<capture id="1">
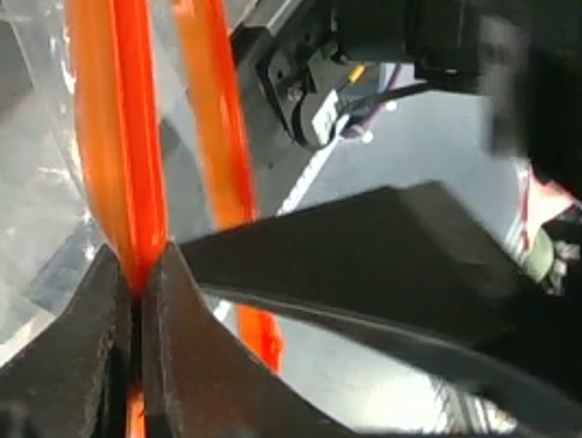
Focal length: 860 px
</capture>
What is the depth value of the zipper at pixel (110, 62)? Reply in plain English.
Seen from the camera, the zipper at pixel (110, 62) lies at a depth of 11.9 cm.
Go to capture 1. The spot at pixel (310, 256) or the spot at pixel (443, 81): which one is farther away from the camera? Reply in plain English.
Depth comparison of the spot at pixel (310, 256) and the spot at pixel (443, 81): the farther is the spot at pixel (443, 81).
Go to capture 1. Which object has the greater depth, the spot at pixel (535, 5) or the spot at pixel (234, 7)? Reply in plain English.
When the spot at pixel (535, 5) and the spot at pixel (234, 7) are compared by camera distance, the farther is the spot at pixel (234, 7).
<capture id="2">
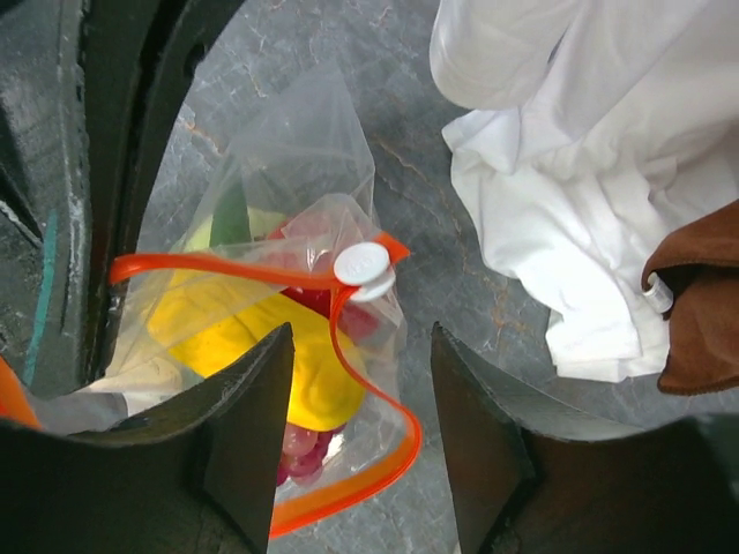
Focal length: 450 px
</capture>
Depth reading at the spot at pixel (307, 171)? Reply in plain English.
The camera is separated from the spot at pixel (307, 171) by 37.3 cm.
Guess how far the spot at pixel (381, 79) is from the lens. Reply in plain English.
The spot at pixel (381, 79) lies at roughly 38.0 cm from the camera.
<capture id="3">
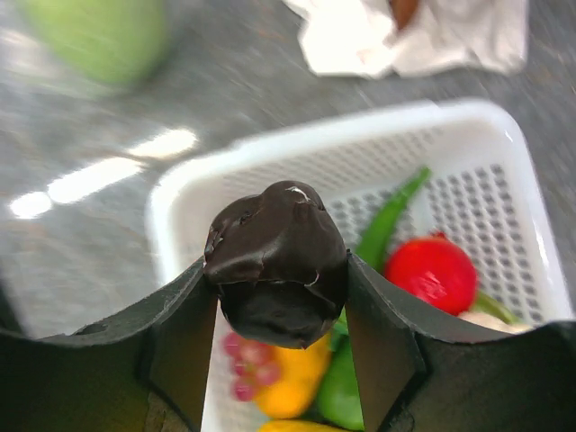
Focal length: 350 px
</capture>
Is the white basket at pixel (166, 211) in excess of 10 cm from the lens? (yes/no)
yes
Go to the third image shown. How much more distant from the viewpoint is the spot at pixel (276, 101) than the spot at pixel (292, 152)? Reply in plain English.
The range offset of the spot at pixel (276, 101) beyond the spot at pixel (292, 152) is 10.0 cm.
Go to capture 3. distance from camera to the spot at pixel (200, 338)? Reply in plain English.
The spot at pixel (200, 338) has a depth from the camera of 11.2 cm.
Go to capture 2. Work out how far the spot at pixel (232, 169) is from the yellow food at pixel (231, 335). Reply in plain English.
A straight line from the spot at pixel (232, 169) to the yellow food at pixel (231, 335) would be 22.6 cm long.
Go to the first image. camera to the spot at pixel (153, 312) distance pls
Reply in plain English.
Seen from the camera, the spot at pixel (153, 312) lies at a depth of 11.1 cm.
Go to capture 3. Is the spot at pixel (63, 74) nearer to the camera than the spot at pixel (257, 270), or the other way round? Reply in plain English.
Comparing the spot at pixel (257, 270) and the spot at pixel (63, 74), the smaller distance from the camera belongs to the spot at pixel (257, 270).
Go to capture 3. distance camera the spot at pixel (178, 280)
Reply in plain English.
The camera sees the spot at pixel (178, 280) at a depth of 11.4 cm.
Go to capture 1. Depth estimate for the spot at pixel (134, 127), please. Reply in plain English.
The photo places the spot at pixel (134, 127) at a depth of 12.4 cm.
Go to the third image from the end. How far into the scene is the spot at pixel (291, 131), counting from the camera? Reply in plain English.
From where the picture was taken, the spot at pixel (291, 131) is about 58.8 cm away.
